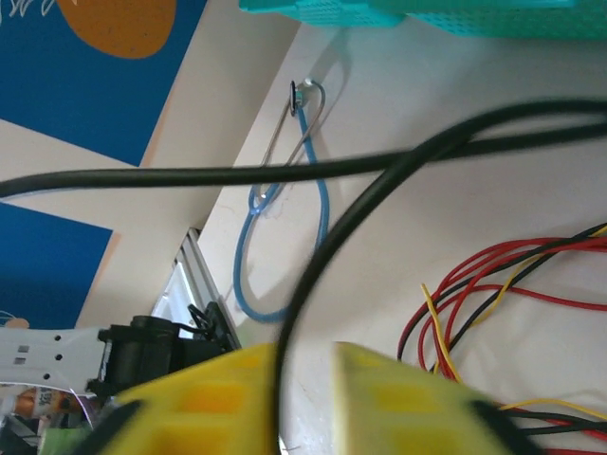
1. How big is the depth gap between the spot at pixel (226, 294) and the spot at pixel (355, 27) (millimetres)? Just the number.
77
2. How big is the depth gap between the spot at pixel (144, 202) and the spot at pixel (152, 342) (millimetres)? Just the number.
267
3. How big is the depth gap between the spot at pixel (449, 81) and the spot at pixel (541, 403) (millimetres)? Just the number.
112
